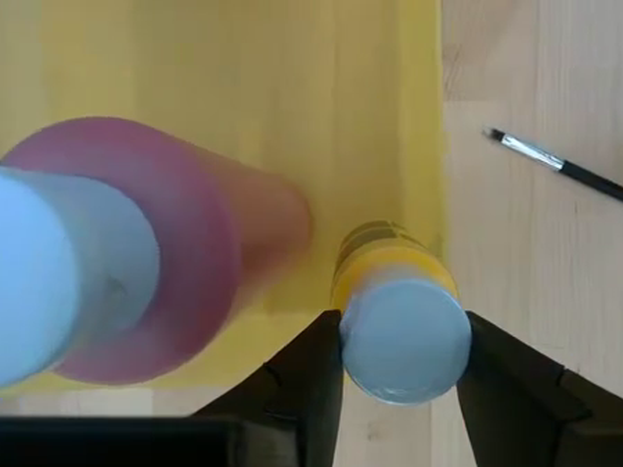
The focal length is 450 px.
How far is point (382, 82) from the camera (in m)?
0.21
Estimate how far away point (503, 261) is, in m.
0.22
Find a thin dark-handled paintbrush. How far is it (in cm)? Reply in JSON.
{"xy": [568, 169], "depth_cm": 21.0}
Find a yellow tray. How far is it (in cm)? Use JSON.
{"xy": [291, 82], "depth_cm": 21.0}
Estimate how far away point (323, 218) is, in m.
0.22
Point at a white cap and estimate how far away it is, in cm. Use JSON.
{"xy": [33, 245], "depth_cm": 5.2}
